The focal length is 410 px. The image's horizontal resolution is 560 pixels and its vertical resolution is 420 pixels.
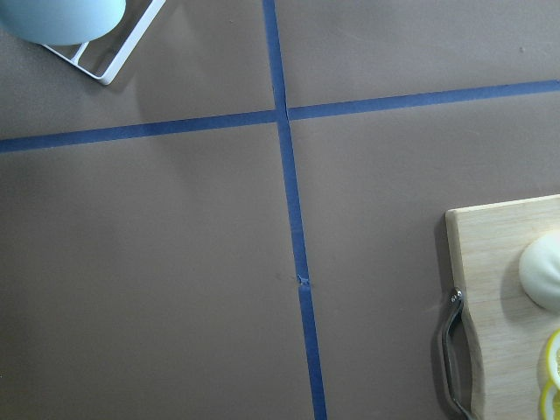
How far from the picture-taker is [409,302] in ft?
1.07

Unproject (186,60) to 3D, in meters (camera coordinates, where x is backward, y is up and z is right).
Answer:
(-0.322, 0.120, -0.074)

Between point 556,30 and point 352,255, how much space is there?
25.8 cm

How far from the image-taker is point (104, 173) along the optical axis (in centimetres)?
31.5

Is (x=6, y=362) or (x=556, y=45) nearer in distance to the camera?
(x=6, y=362)

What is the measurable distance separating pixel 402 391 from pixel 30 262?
1.008 ft

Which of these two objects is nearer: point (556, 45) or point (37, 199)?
point (37, 199)

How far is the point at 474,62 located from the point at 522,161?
0.299 ft

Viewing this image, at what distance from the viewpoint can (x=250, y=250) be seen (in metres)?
0.32

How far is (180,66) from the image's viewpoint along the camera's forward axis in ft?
1.05

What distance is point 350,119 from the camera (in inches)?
12.95

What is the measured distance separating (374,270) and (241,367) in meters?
0.13

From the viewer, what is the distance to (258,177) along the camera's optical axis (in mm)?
323

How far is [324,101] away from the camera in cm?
32.8

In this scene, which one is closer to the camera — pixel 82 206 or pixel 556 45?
pixel 82 206

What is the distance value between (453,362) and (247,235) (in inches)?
7.69

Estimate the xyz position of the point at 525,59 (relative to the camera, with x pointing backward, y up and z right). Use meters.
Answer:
(-0.339, 0.128, 0.205)

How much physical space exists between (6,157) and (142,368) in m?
0.19

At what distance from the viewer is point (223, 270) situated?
0.32 meters

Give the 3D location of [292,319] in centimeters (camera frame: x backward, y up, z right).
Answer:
(-32.2, -8.5, 1.0)

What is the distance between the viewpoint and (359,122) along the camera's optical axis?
32.9 cm
